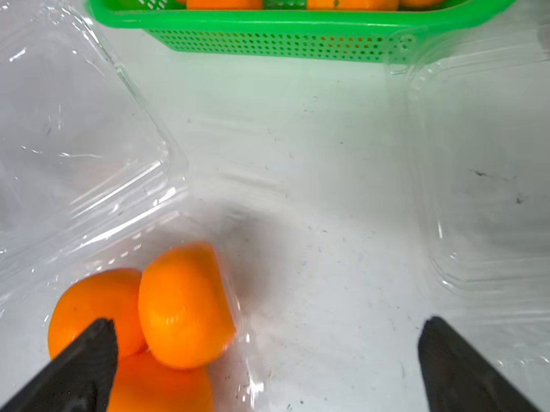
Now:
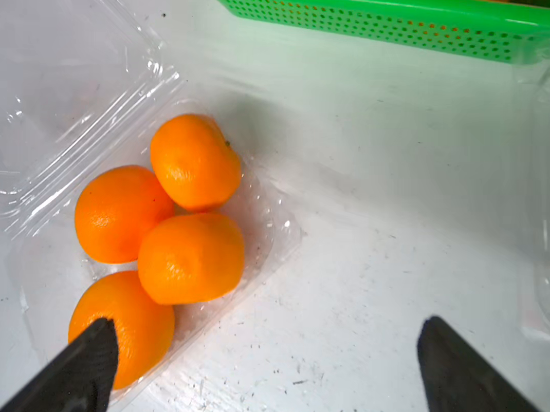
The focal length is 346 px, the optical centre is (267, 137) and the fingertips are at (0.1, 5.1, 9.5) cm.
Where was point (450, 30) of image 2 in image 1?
[348, 40]
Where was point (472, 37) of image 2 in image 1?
[367, 44]
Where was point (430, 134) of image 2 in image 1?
[349, 134]
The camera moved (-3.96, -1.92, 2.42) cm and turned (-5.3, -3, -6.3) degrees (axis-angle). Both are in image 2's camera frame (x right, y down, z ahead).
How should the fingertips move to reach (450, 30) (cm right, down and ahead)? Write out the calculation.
In image 1: (348, 40)
Lens distortion: small
Without the rotation = (348, 40) rotated by (5.3, 3, 6.3) degrees = (383, 14)
Shift in x = 383 - 450 = -67 px
Pixels from centre = 383 - 267 = 116 px
Depth = (focal length * move right - pixels from centre * move ahead) / shift = (346 * (-3.96) - 116 * 2.42) / (-67) = (-1370.16 - 280.72) / (-67) = -1650.88 / (-67) = 24.6 cm
Right of the camera: about 13.0 cm
Down from the camera: about -7.1 cm
Offset = (right, down, depth) - fingertips = (13.0, -7.1, 24.6) - (0.1, 5.1, 9.5) = (12.9, -12.2, 15.1) cm
Between the fingers? no
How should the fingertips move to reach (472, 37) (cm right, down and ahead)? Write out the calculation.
In image 1: (367, 44)
Lens distortion: small
Without the rotation = (367, 44) rotated by (5.3, 3, 6.3) degrees = (402, 20)
Shift in x = 402 - 472 = -70 px
Pixels from centre = 402 - 267 = 135 px
Depth = (focal length * move right - pixels from centre * move ahead) / shift = (346 * (-3.96) - 135 * 2.42) / (-70) = (-1370.16 - 326.7) / (-70) = -1696.86 / (-70) = 24.2 cm
Right of the camera: about 14.3 cm
Down from the camera: about -6.6 cm
Offset = (right, down, depth) - fingertips = (14.3, -6.6, 24.2) - (0.1, 5.1, 9.5) = (14.2, -11.7, 14.7) cm
Between the fingers? no
